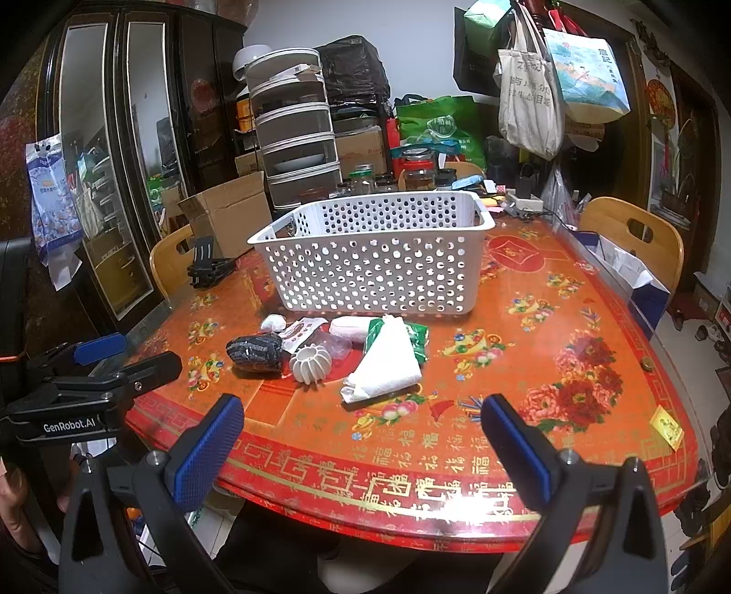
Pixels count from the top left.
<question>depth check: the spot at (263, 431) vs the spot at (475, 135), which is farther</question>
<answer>spot at (475, 135)</answer>
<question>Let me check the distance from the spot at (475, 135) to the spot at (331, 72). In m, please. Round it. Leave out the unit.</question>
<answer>0.77</answer>
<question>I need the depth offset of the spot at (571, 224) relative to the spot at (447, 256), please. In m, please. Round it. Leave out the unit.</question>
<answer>0.50</answer>
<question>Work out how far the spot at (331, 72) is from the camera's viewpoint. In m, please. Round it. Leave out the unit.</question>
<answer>0.97</answer>
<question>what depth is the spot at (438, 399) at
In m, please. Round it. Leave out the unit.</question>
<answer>0.27</answer>
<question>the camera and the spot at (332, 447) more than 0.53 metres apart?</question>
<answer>no</answer>
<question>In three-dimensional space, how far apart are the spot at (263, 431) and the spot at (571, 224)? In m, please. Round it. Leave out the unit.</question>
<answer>1.13</answer>
